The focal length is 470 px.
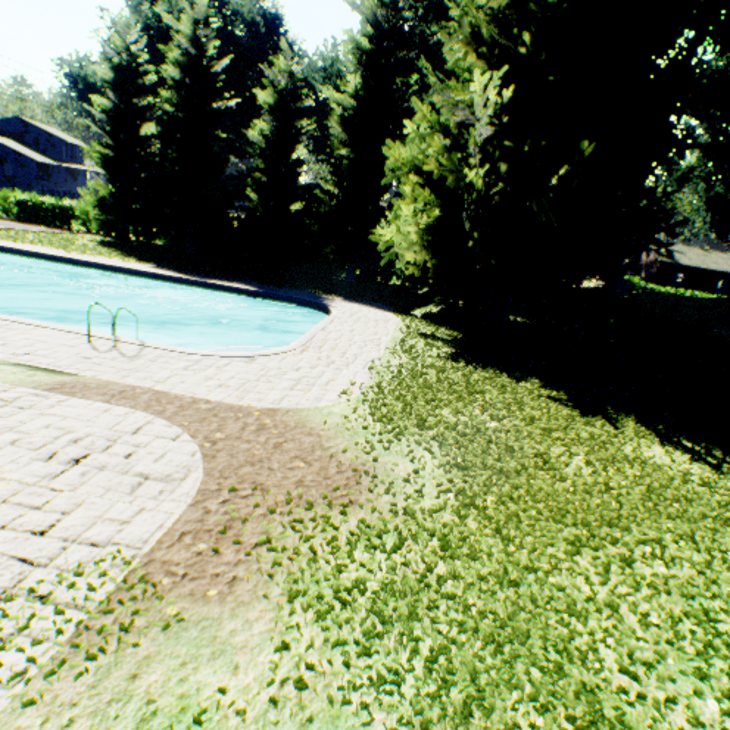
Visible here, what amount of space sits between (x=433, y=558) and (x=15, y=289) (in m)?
25.9

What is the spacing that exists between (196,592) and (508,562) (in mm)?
3715

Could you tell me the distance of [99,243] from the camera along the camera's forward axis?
2888 cm

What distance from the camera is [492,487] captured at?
755 centimetres

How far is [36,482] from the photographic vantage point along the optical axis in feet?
20.8

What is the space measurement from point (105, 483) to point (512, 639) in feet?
17.8

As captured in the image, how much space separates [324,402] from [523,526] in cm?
495

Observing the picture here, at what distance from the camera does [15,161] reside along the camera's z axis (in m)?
64.0

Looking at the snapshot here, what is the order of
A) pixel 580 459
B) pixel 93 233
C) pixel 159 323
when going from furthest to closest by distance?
1. pixel 93 233
2. pixel 159 323
3. pixel 580 459

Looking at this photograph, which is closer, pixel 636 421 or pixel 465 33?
pixel 636 421

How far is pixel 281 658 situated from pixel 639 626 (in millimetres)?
3961

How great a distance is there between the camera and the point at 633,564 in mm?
6181

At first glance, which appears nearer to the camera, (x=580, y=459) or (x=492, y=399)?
(x=580, y=459)

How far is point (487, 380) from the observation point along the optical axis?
13.2 m

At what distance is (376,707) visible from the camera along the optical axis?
13.1 ft

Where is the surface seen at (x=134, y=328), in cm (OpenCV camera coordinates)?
(-1034, -162, 2175)

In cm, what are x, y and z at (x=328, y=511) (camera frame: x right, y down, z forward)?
(-48, 203, 656)

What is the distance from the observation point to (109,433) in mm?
7781

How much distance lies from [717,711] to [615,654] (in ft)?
3.02

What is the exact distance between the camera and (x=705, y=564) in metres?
6.38

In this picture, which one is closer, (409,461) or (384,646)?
(384,646)

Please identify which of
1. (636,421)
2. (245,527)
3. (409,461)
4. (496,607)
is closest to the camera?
(496,607)

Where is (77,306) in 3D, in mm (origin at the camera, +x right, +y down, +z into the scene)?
(-13837, -2799, 23398)
